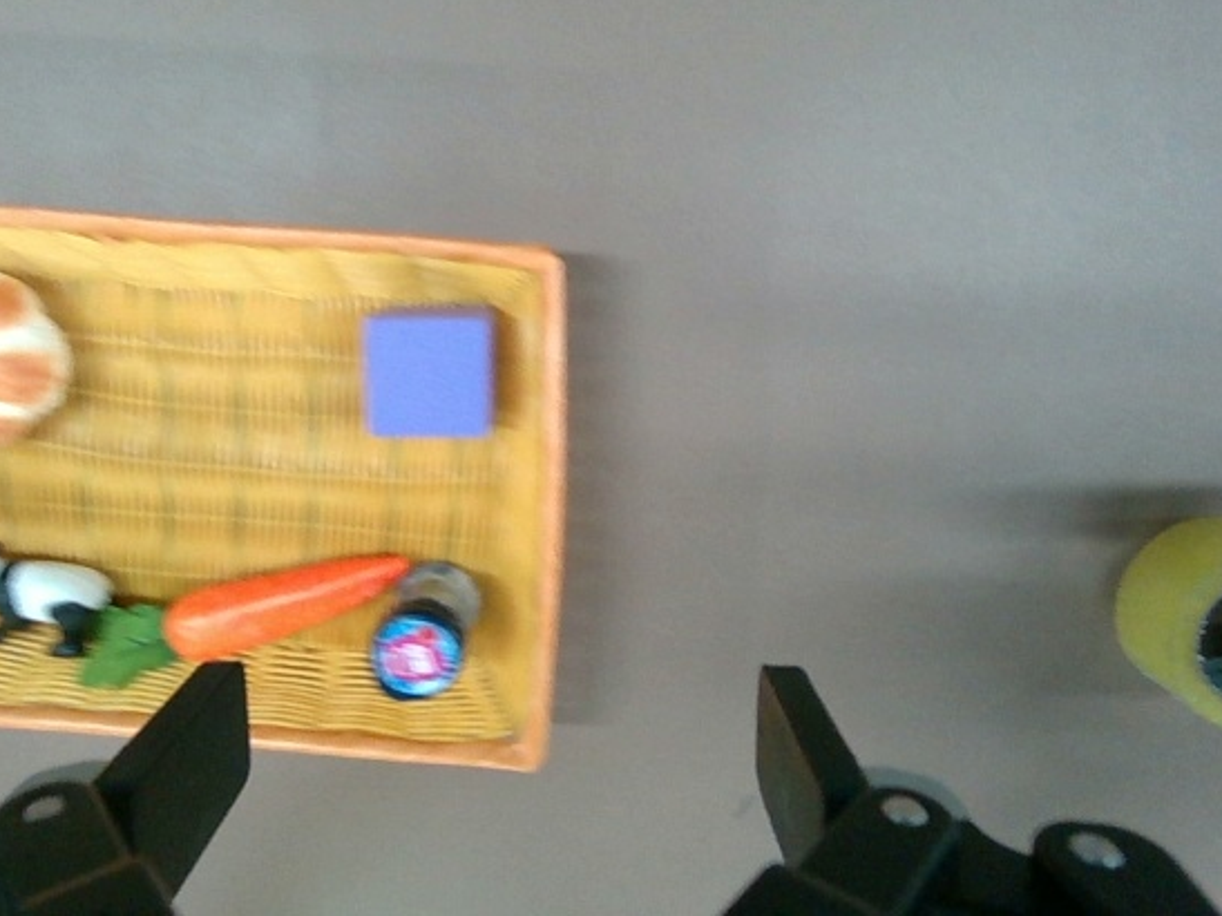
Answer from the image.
Based on the photo, the length of the carrot at (282, 606) is estimated at 0.13m.
The estimated distance from the toy panda at (32, 590) to the carrot at (282, 606) is 0.14m.
The true width of the carrot at (282, 606) is 0.04m.
Measured from the camera, the small bottle at (423, 649) is 0.43m away.
